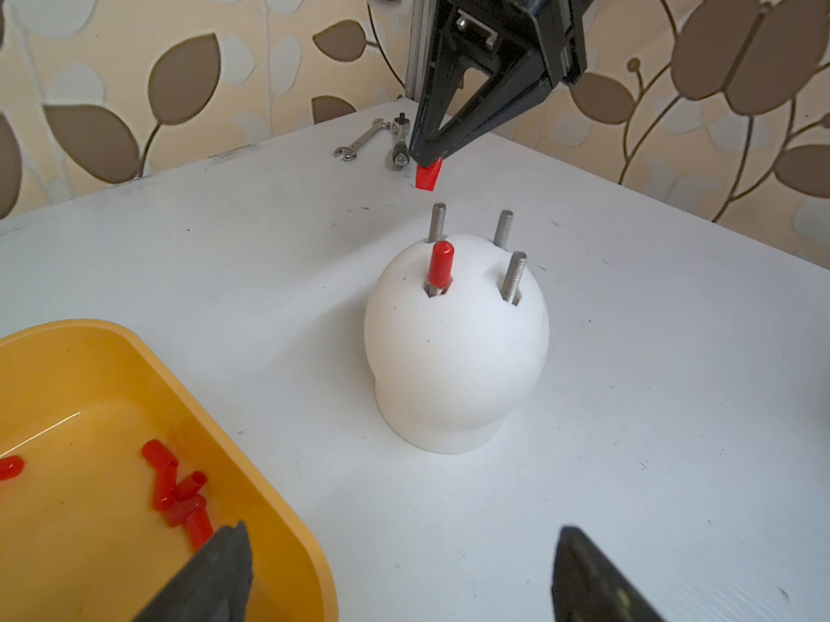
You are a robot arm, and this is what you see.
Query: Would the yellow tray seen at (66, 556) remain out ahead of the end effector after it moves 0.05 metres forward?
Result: yes
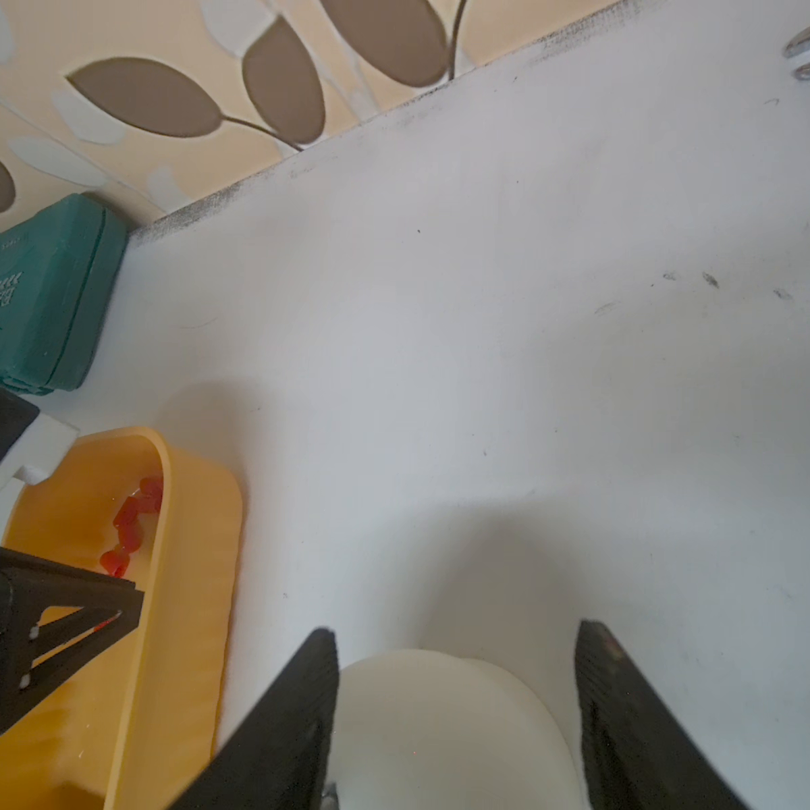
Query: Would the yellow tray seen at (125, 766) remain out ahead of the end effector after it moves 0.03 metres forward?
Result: yes
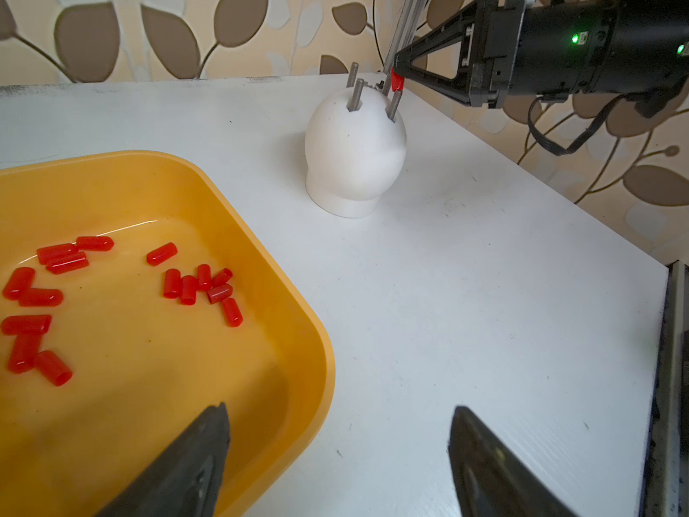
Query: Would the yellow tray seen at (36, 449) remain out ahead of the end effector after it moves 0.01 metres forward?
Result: yes
